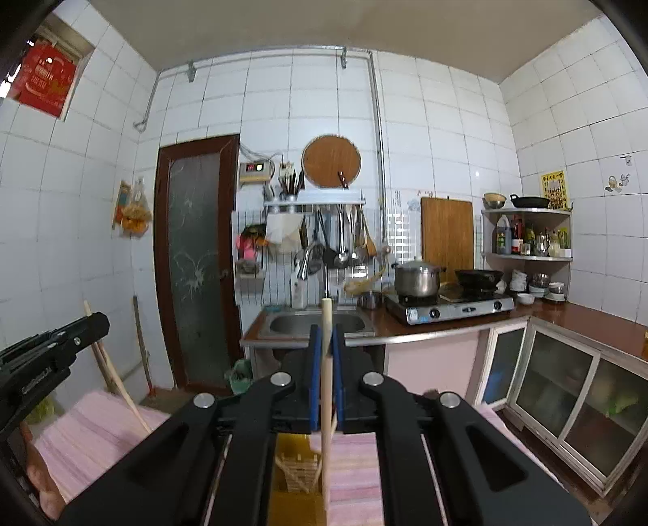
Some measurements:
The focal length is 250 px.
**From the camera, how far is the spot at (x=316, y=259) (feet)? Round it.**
5 ft

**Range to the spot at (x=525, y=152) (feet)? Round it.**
5 ft

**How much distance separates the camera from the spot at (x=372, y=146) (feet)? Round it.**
5 ft

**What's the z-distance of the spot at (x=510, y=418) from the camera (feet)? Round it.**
3 ft

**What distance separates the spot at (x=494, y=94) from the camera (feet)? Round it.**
5 ft

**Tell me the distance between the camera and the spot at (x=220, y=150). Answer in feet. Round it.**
5 ft

